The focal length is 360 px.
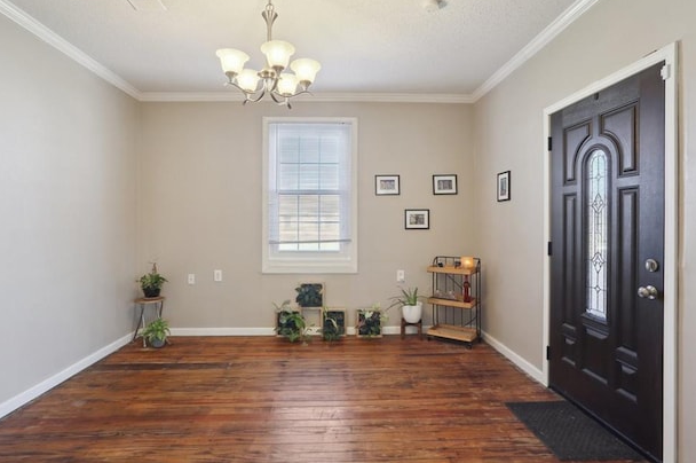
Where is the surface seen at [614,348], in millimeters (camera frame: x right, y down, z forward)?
(1530, 674, 2070)

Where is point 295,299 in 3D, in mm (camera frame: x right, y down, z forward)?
(-574, 748, 3922)

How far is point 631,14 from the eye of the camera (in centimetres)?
192

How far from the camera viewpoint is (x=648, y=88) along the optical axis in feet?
5.97

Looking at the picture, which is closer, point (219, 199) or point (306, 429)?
point (306, 429)

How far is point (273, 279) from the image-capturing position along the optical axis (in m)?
3.91

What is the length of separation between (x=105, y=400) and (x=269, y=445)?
134cm

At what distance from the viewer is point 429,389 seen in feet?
8.66

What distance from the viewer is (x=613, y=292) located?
2.07 m

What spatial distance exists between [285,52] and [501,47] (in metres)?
1.83

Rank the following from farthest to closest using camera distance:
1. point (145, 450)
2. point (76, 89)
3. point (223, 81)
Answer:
point (223, 81)
point (76, 89)
point (145, 450)

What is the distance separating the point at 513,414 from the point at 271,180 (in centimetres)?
303

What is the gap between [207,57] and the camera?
2.97 meters

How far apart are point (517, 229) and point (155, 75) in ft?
11.7

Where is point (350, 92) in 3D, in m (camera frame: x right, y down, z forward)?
(0.03, -1.47, 3.78)

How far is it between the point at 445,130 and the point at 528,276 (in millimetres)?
1852

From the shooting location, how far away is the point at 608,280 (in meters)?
2.11

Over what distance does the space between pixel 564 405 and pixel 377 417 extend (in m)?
1.29

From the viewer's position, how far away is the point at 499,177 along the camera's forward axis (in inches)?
133

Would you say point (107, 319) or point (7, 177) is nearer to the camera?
point (7, 177)

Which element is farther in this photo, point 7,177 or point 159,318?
point 159,318

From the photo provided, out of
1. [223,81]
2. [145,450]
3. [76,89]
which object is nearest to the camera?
[145,450]

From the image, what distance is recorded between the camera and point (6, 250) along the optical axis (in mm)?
2254
